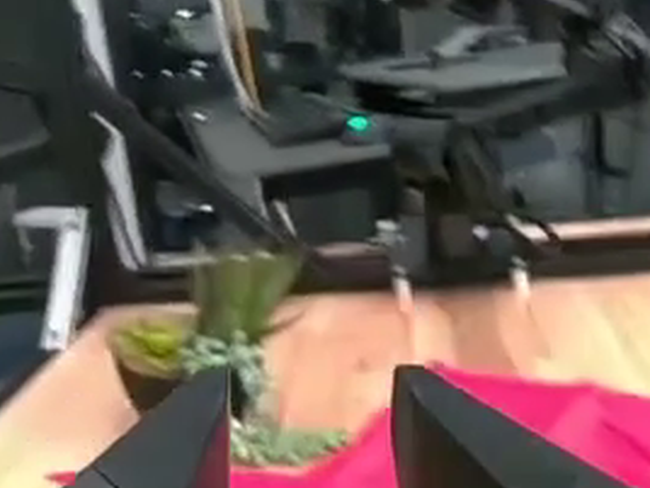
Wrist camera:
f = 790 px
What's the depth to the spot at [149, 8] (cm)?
367.3
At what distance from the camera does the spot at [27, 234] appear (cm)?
193.1
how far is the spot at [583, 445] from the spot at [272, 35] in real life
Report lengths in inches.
134.9
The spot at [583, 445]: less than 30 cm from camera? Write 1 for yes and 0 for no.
0
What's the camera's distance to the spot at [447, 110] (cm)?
72.9
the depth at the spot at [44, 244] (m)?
1.929
